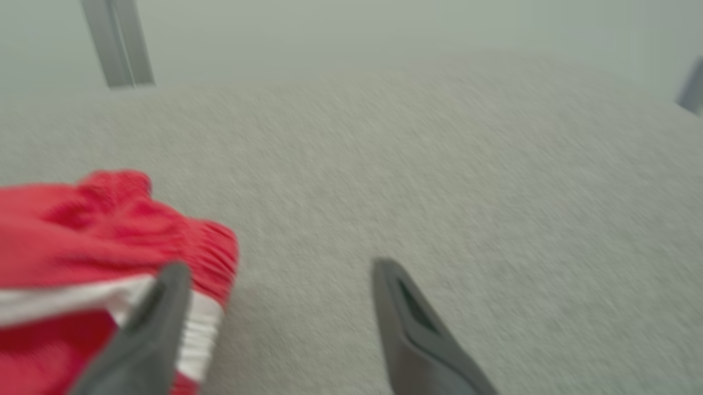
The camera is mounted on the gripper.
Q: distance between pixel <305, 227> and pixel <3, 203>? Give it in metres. Approximately 0.148 metres
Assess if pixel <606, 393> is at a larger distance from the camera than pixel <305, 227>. No
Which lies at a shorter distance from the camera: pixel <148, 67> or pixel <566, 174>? Pixel <566, 174>
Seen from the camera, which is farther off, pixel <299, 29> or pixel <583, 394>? Pixel <299, 29>
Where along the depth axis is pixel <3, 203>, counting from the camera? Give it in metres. Approximately 0.185 metres
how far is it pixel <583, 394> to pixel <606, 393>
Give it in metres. Approximately 0.008 metres
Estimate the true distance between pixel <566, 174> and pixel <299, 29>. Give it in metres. Approximately 0.530 metres
